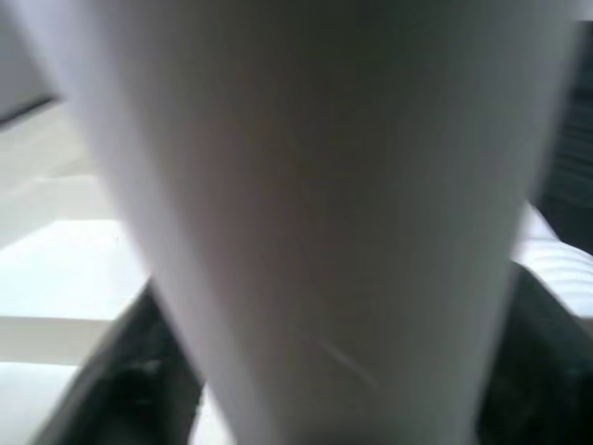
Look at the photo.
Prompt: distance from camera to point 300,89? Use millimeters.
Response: about 40mm

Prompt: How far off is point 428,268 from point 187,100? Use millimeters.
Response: about 37mm

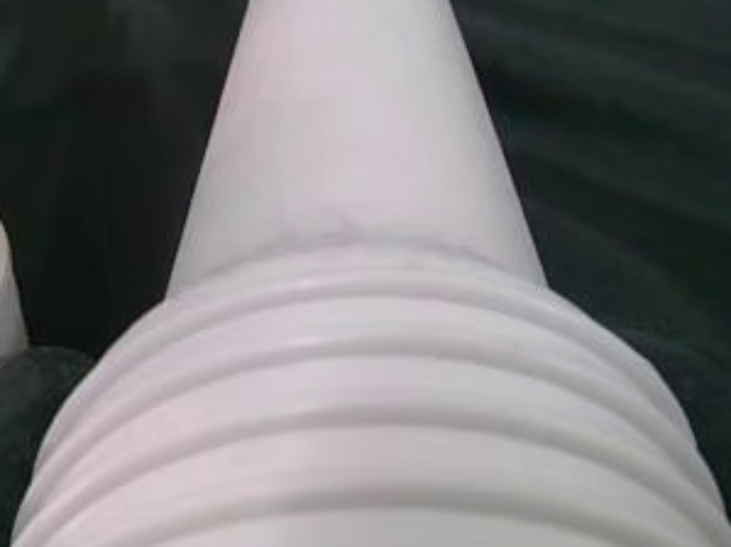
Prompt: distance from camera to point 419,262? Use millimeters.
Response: about 66mm

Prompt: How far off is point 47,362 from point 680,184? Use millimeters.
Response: about 202mm

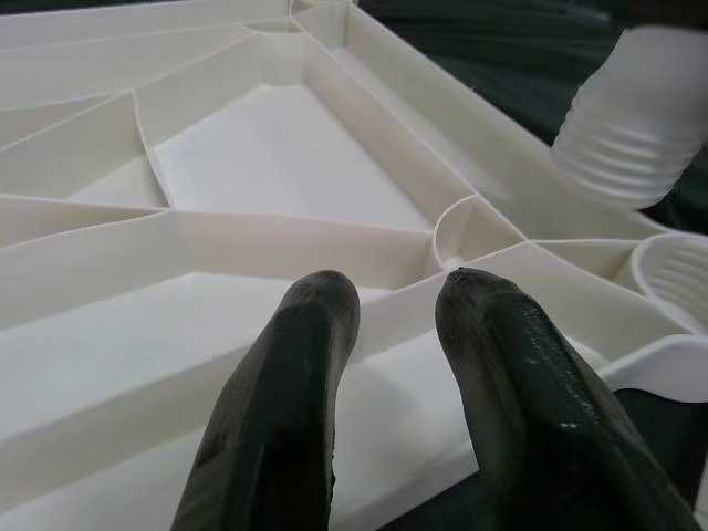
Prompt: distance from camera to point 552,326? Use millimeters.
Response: about 70mm

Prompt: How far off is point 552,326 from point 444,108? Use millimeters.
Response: about 189mm

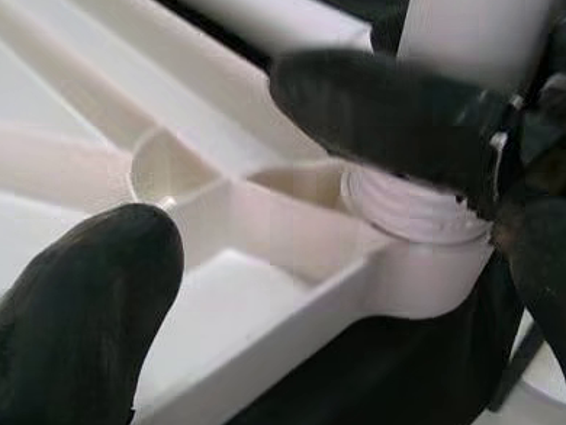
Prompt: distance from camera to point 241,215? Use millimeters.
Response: about 156mm

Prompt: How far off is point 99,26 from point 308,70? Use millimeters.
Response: about 154mm

